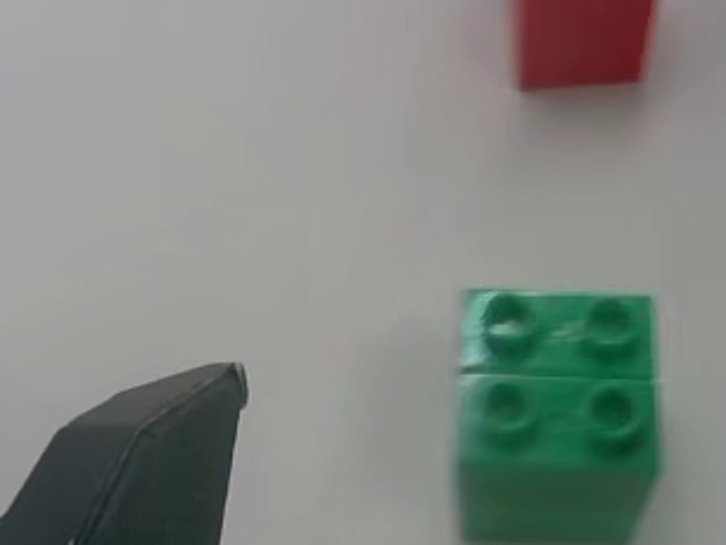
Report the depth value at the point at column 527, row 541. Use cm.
15.6
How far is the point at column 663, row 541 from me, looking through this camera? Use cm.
15.0
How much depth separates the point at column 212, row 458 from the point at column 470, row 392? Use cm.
5.0
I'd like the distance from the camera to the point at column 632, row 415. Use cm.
13.3
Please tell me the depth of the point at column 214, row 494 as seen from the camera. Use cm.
9.2
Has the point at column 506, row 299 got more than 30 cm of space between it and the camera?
No
